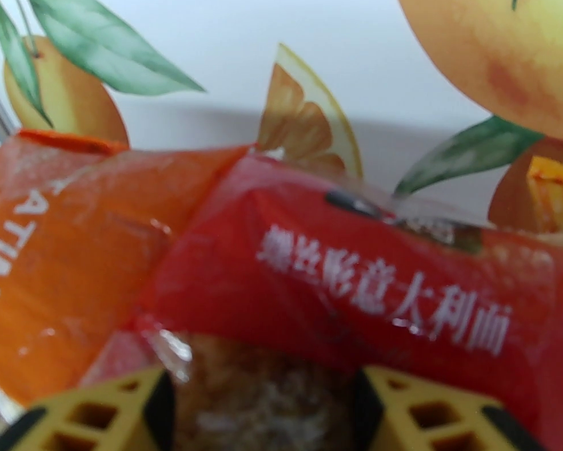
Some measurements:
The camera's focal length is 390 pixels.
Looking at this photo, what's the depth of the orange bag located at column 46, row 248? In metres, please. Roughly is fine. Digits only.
0.13

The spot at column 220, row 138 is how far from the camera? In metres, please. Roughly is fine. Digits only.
0.41

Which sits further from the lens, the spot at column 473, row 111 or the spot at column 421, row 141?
spot at column 421, row 141

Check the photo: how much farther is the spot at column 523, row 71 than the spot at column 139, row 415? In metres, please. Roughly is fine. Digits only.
0.16

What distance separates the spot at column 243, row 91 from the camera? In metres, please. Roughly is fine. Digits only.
0.35

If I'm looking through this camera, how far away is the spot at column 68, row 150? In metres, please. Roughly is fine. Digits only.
0.20

